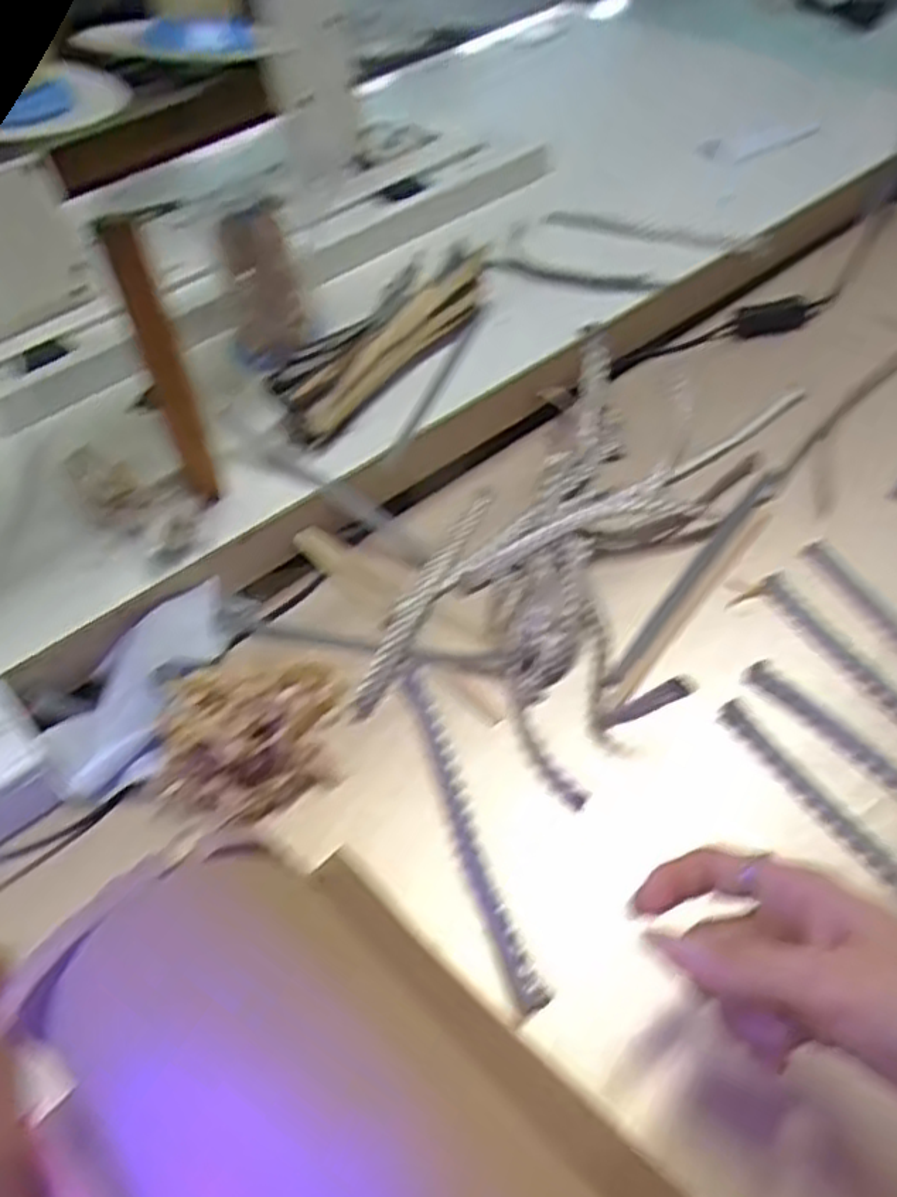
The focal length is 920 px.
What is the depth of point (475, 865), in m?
0.46
